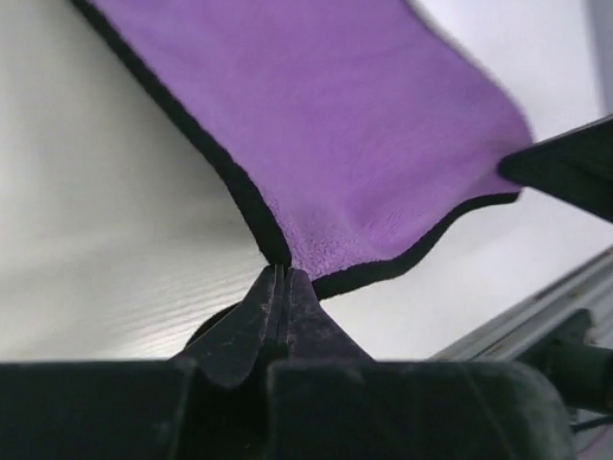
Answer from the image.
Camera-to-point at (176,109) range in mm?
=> The point at (176,109) sits about 241 millimeters away.
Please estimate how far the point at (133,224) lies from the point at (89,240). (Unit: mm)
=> I'd say 23 millimeters.
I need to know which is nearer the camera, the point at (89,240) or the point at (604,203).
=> That would be the point at (89,240).
